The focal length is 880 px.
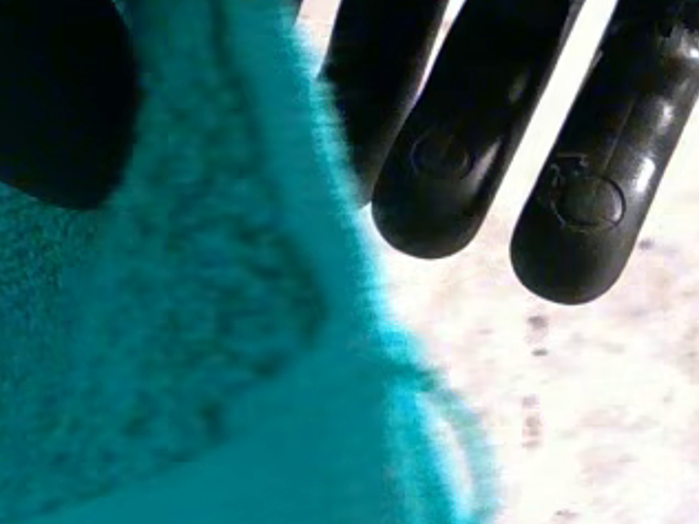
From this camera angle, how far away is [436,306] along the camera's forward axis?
0.624 metres

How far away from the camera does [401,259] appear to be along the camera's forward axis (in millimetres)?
617

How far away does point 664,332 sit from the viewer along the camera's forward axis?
0.727 meters

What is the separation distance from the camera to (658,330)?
28.47 inches

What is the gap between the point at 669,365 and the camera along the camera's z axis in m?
0.725

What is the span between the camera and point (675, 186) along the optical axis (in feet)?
2.450

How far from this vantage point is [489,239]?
65.0cm

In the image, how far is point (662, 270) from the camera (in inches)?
28.80
